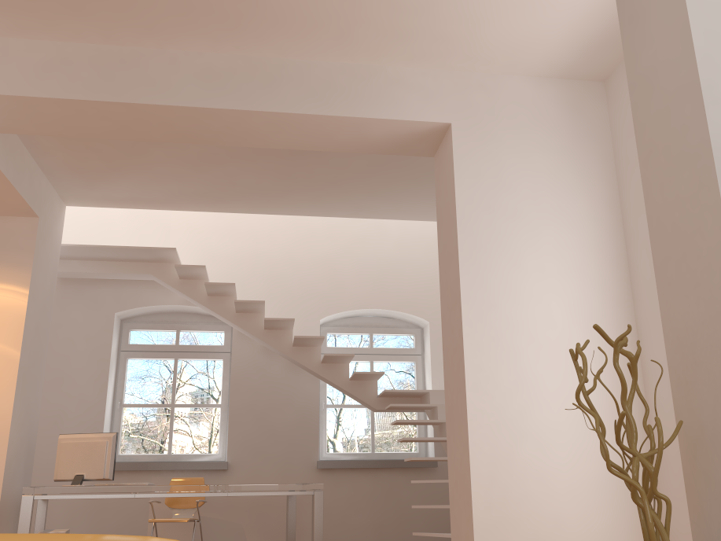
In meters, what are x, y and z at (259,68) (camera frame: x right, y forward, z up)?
(-0.65, 4.52, 1.31)

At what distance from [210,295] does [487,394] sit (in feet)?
13.2

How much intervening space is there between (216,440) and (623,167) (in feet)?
22.8

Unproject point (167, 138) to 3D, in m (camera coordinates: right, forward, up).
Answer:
(-1.31, 4.76, 0.90)

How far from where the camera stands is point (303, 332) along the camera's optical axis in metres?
8.06

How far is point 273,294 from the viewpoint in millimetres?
8151

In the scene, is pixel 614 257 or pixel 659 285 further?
pixel 614 257

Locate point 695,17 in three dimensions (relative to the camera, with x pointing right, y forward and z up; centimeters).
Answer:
(95, 197, 72)

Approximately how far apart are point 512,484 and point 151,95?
3.19 m

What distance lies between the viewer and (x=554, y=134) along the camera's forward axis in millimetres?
4672

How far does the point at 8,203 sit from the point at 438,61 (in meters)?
3.71

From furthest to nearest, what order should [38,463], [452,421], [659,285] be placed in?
[38,463] → [452,421] → [659,285]

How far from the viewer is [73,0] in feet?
13.2

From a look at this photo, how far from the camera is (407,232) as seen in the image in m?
8.61

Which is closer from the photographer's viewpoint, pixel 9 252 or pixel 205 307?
pixel 9 252

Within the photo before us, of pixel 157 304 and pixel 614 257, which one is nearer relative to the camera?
pixel 614 257

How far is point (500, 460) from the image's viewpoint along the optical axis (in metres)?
3.97

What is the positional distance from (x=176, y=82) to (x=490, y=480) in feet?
10.1

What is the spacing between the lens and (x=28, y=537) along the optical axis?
435mm

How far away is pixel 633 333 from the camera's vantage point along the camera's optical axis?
431cm

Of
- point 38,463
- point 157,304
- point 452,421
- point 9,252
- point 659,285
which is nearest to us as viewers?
point 659,285

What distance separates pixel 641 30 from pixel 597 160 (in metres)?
2.53

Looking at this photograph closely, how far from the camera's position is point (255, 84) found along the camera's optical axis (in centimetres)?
448
